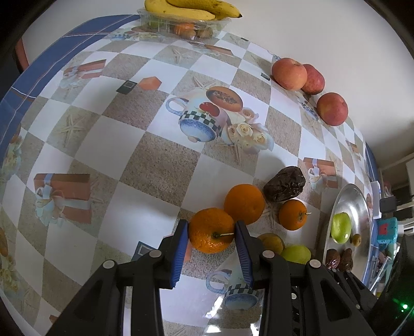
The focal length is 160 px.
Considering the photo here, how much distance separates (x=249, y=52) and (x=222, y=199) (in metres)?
0.339

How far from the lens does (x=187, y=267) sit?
13.5 centimetres

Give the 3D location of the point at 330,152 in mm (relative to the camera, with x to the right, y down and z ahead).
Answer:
(232, -57, 237)

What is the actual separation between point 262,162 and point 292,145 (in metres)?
0.070

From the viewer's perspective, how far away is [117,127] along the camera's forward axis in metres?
0.149

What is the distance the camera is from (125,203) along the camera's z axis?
13.5cm

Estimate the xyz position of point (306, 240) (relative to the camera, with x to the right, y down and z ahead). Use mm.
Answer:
(135, 82, 183)

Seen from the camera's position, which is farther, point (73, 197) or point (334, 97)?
point (334, 97)

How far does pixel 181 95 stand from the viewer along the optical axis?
0.179 metres

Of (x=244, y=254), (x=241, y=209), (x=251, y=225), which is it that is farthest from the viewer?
(x=251, y=225)

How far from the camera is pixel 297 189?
0.542ft

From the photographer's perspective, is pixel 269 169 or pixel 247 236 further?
pixel 269 169

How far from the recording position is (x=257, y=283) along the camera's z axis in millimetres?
63

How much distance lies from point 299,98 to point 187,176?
0.291 meters

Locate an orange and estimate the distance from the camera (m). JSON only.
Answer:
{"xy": [209, 232], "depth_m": 0.109}

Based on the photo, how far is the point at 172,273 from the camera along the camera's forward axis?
2.67 inches

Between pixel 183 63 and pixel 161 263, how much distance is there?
260mm

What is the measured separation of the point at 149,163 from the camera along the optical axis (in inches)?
5.94
